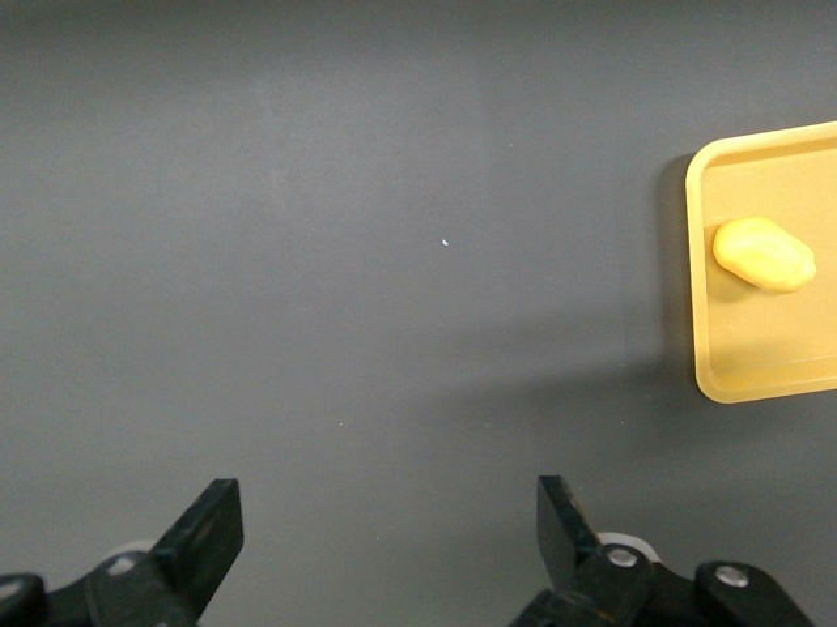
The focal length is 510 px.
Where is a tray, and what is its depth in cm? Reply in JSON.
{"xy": [765, 345], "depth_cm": 53.5}
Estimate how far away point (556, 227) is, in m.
0.52
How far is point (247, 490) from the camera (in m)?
0.57
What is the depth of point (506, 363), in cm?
54.4
